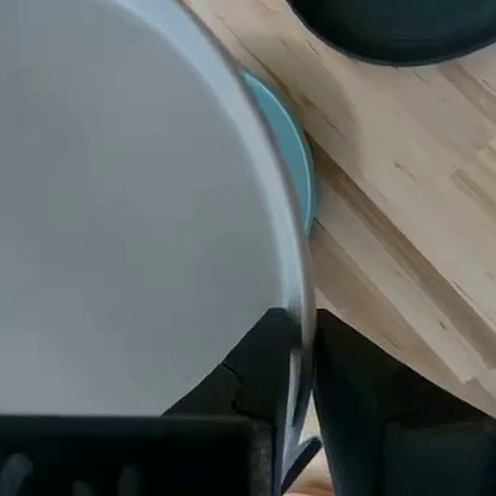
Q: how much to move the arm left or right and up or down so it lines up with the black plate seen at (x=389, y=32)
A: right 64 millimeters, then up 88 millimeters
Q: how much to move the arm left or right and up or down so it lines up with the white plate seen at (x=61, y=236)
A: left 72 millimeters, then up 13 millimeters
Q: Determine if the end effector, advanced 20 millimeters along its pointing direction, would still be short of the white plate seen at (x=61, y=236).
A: yep
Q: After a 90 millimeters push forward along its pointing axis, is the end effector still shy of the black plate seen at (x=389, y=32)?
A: yep
